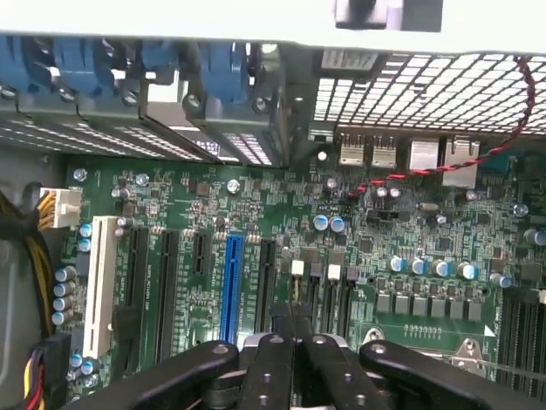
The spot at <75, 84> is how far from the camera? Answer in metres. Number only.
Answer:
0.097
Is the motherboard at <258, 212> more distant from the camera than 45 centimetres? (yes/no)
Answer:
no
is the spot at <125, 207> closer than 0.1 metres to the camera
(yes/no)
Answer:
no
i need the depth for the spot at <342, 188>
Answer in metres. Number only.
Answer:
0.209
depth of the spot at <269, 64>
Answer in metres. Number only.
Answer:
0.098
